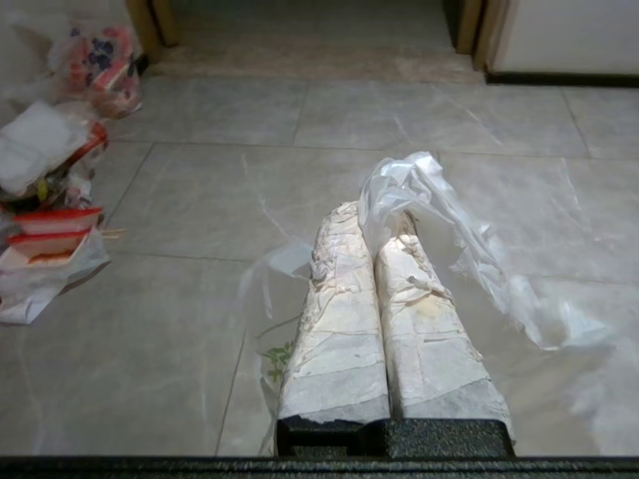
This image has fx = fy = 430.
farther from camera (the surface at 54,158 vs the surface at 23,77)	The surface at 23,77.
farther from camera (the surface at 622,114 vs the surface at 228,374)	The surface at 622,114.
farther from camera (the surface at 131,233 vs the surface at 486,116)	The surface at 486,116.
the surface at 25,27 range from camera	4.0 feet.
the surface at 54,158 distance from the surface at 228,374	2.2 feet.
